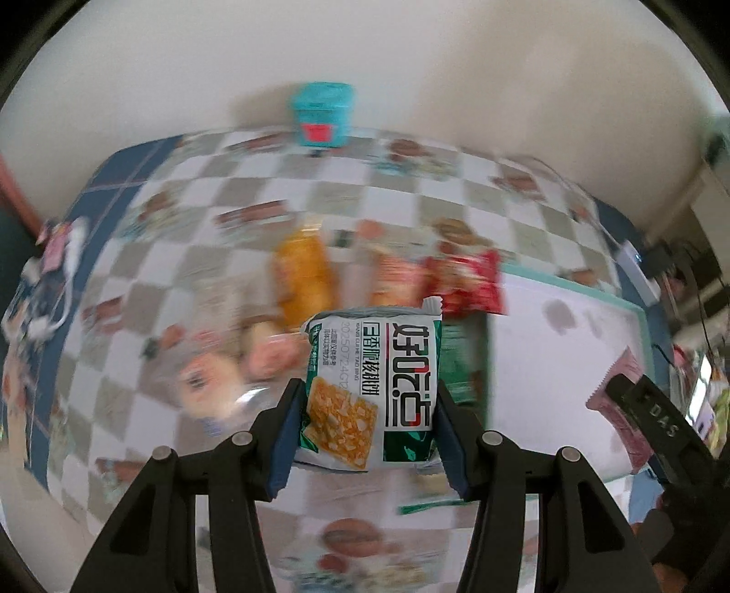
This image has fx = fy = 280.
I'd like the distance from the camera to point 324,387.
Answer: 10.2 cm
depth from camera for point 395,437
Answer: 9.6 cm
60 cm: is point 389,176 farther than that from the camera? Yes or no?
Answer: No
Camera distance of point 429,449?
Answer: 9.5 cm
